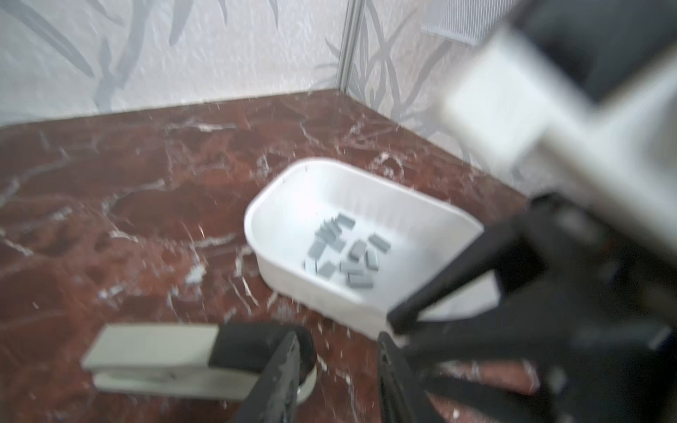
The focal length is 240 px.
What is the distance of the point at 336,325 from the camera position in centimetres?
23.2

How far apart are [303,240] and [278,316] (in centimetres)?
9.0

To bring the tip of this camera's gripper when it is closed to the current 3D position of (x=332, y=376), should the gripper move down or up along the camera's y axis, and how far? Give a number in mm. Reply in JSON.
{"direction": "down", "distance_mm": 81}

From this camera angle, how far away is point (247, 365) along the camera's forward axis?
0.488ft

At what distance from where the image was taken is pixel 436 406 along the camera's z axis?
0.201 metres

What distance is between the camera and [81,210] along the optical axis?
0.864ft

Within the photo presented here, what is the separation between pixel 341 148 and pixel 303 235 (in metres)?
0.240

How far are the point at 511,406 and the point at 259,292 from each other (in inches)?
8.16

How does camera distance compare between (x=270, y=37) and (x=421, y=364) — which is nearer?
(x=421, y=364)

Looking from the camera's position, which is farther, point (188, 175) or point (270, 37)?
point (270, 37)

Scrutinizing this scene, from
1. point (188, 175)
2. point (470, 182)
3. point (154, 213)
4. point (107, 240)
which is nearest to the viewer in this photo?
point (107, 240)

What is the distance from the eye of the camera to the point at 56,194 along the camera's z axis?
0.888 ft

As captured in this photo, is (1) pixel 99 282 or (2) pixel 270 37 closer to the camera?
(1) pixel 99 282

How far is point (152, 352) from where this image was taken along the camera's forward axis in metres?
0.155

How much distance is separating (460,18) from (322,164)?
16.34 inches

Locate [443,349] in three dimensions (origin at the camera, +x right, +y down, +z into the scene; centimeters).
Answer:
(4.3, 5.2, 9.5)

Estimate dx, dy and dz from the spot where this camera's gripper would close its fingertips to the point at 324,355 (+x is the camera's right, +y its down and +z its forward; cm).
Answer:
(-1.0, 7.0, 11.7)

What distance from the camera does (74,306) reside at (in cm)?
19.9

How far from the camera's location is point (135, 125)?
0.392 metres

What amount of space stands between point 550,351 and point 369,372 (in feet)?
0.561

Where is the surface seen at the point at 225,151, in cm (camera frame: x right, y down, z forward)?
(-18.6, -9.1, 39.3)

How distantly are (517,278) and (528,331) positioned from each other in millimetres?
44

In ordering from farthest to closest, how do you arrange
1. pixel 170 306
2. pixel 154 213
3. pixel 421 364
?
pixel 154 213 > pixel 170 306 > pixel 421 364

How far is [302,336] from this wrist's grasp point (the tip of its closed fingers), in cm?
7.7

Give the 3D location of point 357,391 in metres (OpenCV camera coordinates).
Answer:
(0.017, 0.141, 0.197)

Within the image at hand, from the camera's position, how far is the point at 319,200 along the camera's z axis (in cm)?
33.9

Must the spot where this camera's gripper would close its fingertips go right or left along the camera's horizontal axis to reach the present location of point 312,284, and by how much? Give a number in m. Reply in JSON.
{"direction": "left", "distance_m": 0.020}
